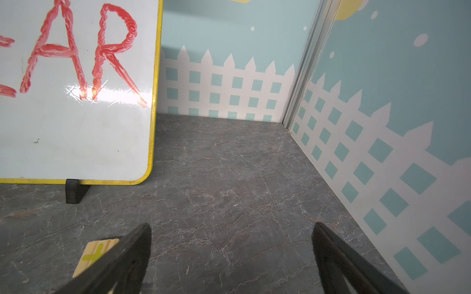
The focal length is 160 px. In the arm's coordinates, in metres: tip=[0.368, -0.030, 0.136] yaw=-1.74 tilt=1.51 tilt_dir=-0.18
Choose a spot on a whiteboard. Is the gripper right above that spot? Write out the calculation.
Whiteboard: pixel (71, 134)
Where the gripper would land: below the picture
Gap right in the picture ≈ -0.210 m
Gap up in the picture ≈ 0.133 m
Picture right, in the arm's axes = (cos(yaw), sin(yaw)) = (cos(-1.74), sin(-1.74)) = (-0.168, -0.986)
Picture up, in the arm's axes = (-sin(yaw), cos(yaw)) = (0.986, -0.168)
Move = gap right × picture right + gap up × picture up = -0.210 × (-0.168, -0.986) + 0.133 × (0.986, -0.168) = (0.166, 0.185) m
New position = tip + move = (0.368, -0.030) + (0.166, 0.185) = (0.534, 0.155) m
Distance to move = √(0.166² + 0.185²) = 0.249 m
Lined up (within 0.02 m)? 0.249 ≥ 0.02, so no
